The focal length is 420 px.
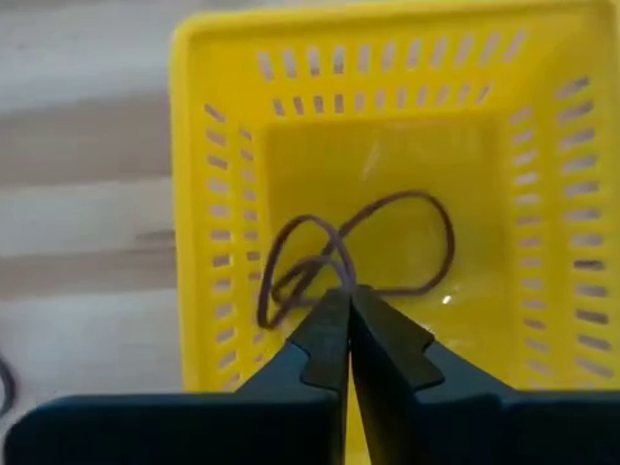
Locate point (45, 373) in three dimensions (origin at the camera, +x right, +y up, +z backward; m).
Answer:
(-0.105, -0.056, -0.166)

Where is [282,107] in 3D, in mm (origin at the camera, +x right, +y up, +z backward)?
(-9, 43, -145)

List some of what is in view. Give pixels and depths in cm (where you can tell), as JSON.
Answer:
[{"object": "yellow basket", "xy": [215, 194], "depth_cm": 11.8}, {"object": "brown rubber band", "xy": [389, 239]}]

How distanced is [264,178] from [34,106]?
0.10 meters

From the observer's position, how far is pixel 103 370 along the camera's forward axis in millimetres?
164

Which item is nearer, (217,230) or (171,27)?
(217,230)

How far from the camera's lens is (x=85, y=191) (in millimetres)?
166

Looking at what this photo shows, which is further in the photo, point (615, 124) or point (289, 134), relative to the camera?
point (289, 134)

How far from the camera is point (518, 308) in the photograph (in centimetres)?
15.0

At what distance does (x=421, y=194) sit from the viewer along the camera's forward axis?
6.08 inches

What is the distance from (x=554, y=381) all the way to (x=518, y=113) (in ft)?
0.29

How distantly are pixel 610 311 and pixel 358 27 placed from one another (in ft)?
0.33

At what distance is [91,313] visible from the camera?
165mm

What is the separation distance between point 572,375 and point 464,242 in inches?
2.13

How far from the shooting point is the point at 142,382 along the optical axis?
163mm

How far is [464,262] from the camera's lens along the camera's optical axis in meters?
0.15

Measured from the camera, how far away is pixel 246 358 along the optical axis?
5.15 inches

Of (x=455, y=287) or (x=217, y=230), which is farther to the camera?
(x=455, y=287)
